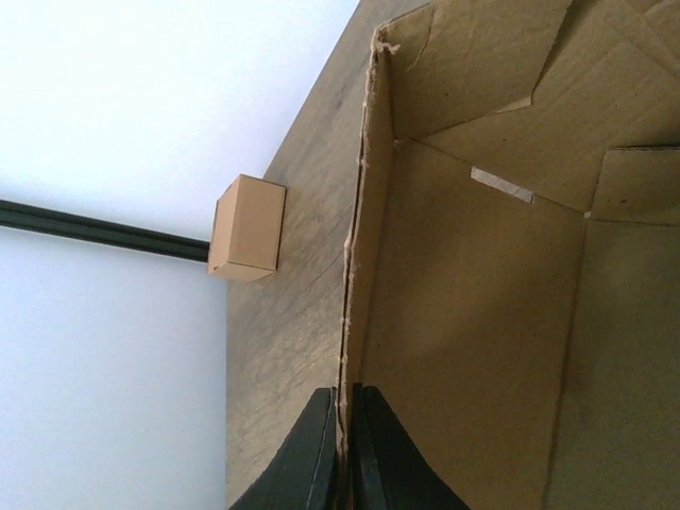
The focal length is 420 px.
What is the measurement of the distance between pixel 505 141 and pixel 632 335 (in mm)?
83

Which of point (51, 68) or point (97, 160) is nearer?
point (51, 68)

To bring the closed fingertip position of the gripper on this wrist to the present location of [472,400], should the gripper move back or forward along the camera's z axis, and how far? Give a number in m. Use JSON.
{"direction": "forward", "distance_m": 0.034}

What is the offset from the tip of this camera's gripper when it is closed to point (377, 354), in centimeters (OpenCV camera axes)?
(0.9, -0.8, 2.0)

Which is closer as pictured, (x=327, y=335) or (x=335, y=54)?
(x=327, y=335)

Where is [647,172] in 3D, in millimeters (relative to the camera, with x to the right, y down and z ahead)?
(97, -27, 131)

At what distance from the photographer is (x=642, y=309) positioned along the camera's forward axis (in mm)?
143

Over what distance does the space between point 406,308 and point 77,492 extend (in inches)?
22.50

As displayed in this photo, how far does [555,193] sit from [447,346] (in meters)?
0.07

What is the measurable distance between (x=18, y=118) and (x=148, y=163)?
0.521 ft

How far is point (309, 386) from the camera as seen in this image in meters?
0.38

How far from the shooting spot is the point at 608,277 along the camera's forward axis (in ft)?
0.50

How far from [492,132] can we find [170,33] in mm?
487

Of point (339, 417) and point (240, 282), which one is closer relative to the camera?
point (339, 417)

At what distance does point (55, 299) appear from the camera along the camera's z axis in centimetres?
61.3

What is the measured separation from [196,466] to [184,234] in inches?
15.49

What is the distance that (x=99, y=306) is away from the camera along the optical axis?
0.64 metres

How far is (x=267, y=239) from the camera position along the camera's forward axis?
1.667ft

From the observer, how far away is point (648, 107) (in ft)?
0.37

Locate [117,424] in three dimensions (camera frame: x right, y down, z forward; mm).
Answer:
(-307, 224, 558)

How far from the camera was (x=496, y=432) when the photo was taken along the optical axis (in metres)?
0.13

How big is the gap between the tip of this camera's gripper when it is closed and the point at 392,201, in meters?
0.06

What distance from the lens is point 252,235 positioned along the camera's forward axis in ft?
1.64

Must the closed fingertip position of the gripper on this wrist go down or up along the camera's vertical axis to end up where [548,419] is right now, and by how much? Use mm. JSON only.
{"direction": "down", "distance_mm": 22}

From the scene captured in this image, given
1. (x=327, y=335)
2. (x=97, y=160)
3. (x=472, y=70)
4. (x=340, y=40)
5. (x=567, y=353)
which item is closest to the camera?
(x=472, y=70)

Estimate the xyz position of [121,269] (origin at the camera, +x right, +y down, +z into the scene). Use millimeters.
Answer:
(-374, 18, 694)

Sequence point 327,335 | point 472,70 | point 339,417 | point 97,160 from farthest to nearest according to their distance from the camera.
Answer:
point 97,160, point 327,335, point 472,70, point 339,417
